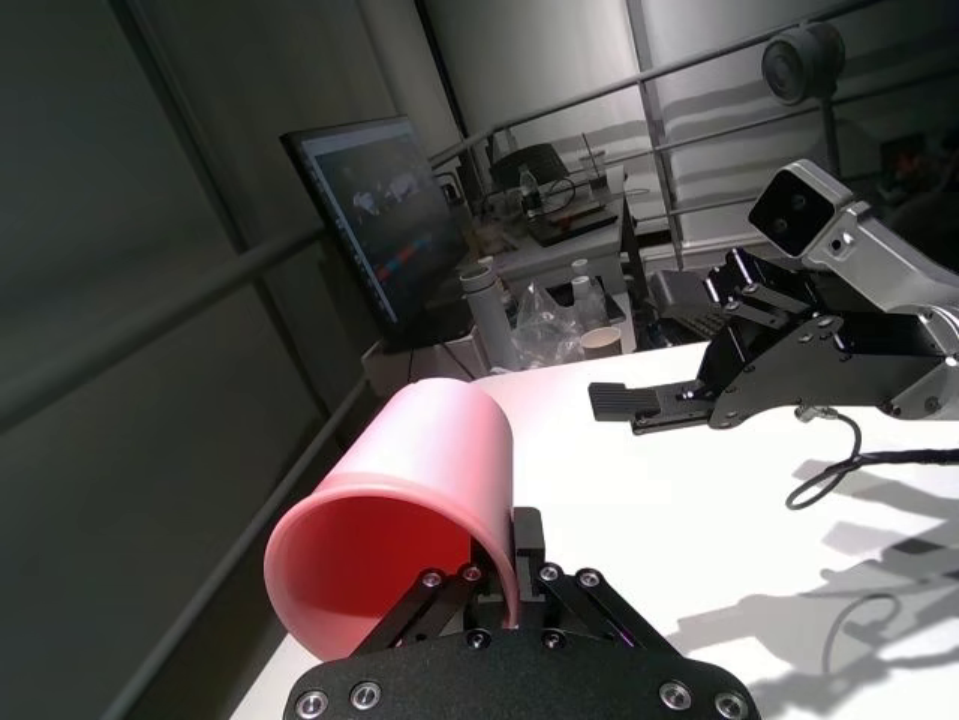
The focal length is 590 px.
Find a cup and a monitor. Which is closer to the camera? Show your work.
Cup: at (421, 488), depth ~ 14.0 cm
Monitor: at (367, 179), depth ~ 111.9 cm
Comparison: 14.0 < 111.9
Closer: cup
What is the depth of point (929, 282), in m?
0.306
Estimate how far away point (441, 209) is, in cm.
150.4
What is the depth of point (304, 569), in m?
0.169
